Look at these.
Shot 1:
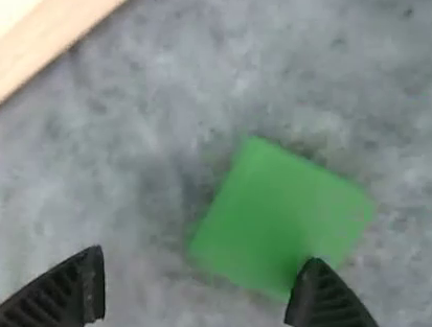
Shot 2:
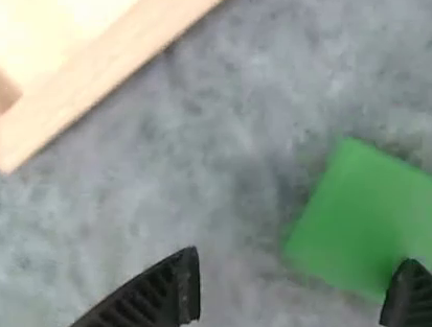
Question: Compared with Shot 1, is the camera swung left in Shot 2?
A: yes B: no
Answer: A

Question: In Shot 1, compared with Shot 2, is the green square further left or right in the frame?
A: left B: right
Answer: A

